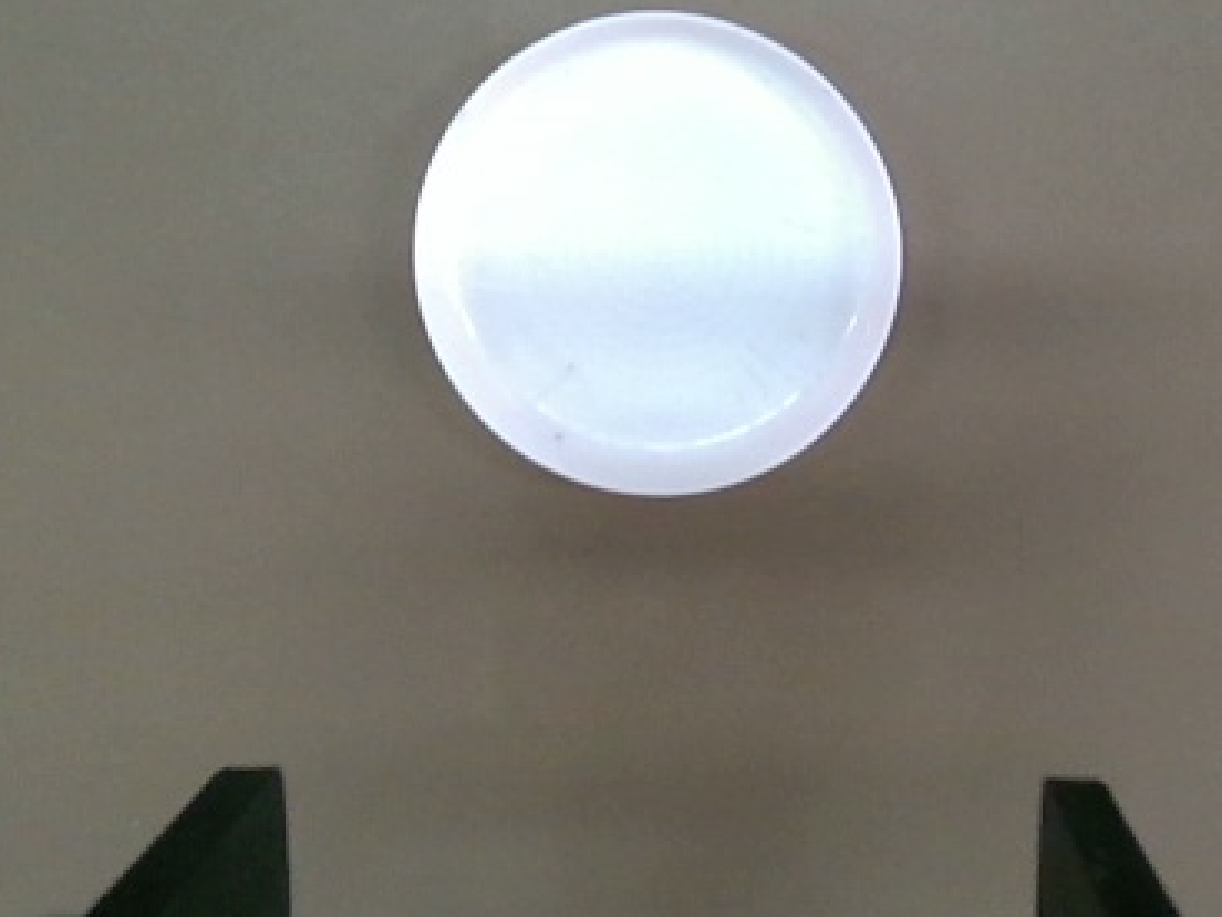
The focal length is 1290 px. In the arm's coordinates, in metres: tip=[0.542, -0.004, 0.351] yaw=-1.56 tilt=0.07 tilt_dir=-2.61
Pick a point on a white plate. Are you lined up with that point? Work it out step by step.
White plate: at (659, 254)
Where the gripper would land: (690, 334)
Gap right in the image: about -0.011 m
Gap up in the image: about 0.032 m
Image right, in the arm's axes = (cos(yaw), sin(yaw)) = (cos(-1.56), sin(-1.56)) = (0.011, -1.000)
Image up, in the arm's axes = (-sin(yaw), cos(yaw)) = (1.000, 0.011)
Move = gap right * image right + gap up * image up = -0.011 * (0.011, -1.000) + 0.032 * (1.000, 0.011) = (0.032, 0.011) m
Goal = tip + move = (0.542, -0.004) + (0.032, 0.011) = (0.574, 0.007) m
Distance to move = sqrt(0.032^2 + 0.011^2) = 0.034 m
Lined up (within 0.02 m)? 0.034 >= 0.02, so no
